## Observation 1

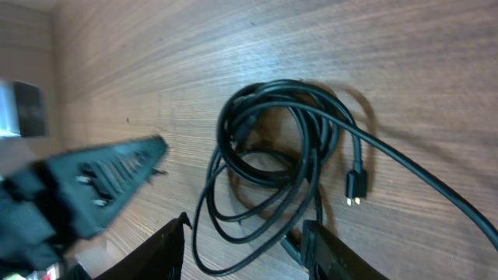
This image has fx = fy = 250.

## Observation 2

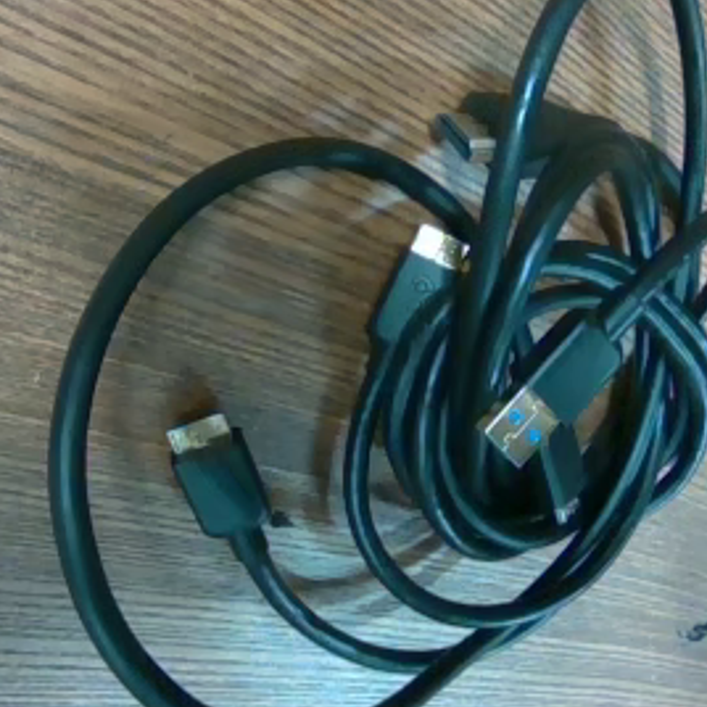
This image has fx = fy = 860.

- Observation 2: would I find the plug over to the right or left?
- left
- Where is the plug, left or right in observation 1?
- right
